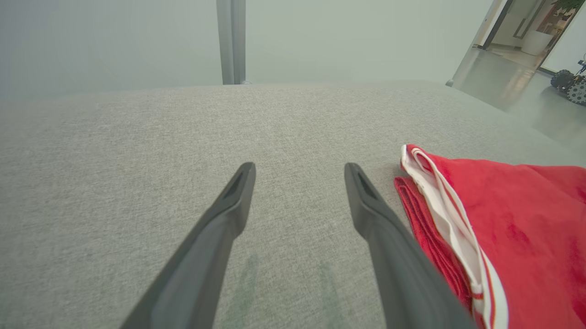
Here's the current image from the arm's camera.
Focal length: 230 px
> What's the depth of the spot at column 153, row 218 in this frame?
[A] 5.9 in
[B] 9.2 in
A
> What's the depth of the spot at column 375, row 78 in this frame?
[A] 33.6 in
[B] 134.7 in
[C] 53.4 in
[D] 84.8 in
A
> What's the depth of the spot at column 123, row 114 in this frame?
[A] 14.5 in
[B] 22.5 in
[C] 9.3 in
C
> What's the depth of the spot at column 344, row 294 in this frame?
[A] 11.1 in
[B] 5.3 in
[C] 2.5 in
B
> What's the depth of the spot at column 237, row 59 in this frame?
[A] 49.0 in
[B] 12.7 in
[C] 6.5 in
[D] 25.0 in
D
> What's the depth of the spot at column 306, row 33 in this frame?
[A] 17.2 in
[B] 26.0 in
B
